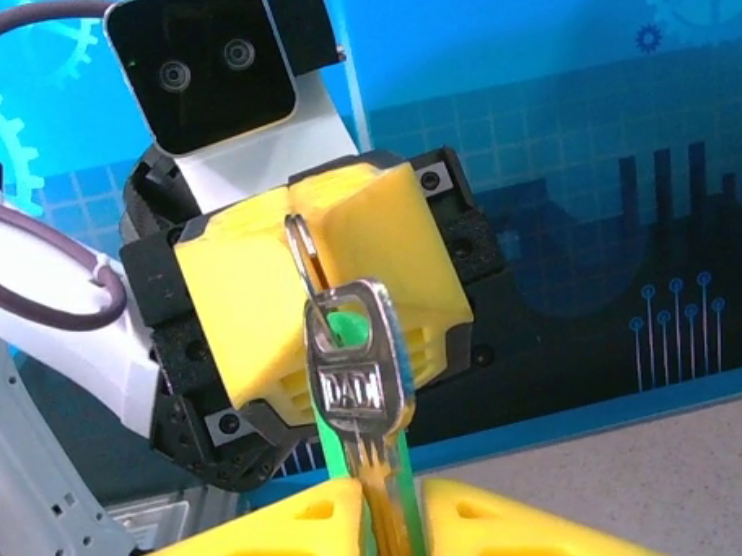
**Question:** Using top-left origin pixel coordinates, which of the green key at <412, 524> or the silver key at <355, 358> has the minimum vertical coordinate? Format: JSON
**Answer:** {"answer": "the silver key"}

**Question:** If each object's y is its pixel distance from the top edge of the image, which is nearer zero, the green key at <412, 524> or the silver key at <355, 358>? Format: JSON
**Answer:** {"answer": "the silver key"}

